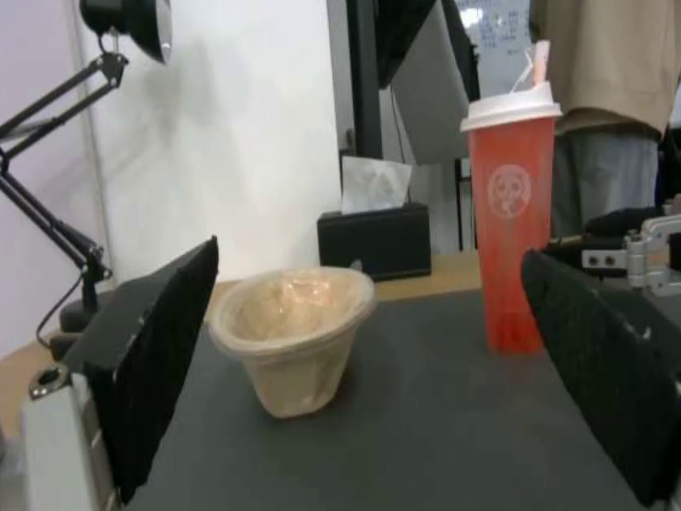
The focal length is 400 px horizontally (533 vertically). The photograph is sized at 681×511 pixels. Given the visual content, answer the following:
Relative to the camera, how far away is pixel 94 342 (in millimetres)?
82

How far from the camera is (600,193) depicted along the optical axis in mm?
1155

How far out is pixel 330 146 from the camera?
0.84 m

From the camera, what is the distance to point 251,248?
85.8cm

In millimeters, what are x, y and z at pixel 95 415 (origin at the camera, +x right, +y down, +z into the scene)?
(-47, 23, 73)

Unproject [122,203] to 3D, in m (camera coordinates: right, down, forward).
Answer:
(-0.482, -0.086, 0.859)

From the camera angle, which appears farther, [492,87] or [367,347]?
[492,87]

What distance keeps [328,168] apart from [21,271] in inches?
27.18

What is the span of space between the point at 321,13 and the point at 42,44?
0.58 m

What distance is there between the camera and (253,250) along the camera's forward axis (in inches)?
33.81

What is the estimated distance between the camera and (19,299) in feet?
2.76

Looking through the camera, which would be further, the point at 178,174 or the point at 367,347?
the point at 178,174

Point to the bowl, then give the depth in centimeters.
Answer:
[294,338], 28.4 centimeters

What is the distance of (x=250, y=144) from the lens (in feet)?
2.75

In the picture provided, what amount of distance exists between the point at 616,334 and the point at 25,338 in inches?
42.69

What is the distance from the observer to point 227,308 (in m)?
0.37

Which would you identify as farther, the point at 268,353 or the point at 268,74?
the point at 268,74

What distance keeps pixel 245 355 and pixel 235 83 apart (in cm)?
65.3
